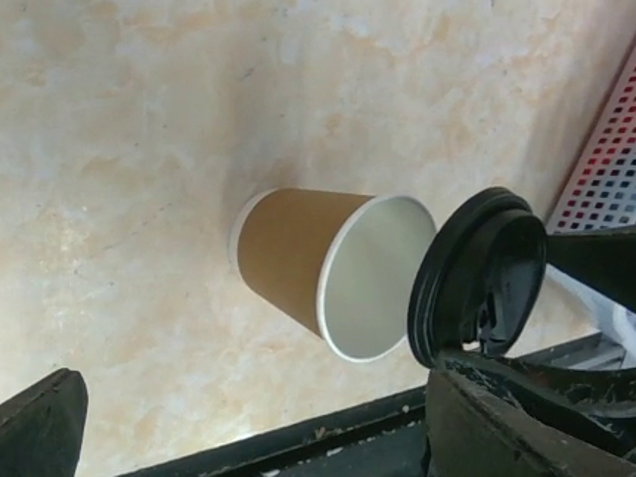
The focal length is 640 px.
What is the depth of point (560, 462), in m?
0.09
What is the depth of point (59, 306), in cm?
31.7
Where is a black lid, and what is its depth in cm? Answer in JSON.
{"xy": [480, 273], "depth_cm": 27.2}
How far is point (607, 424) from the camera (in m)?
0.21
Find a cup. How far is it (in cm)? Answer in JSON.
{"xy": [328, 247], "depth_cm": 29.5}
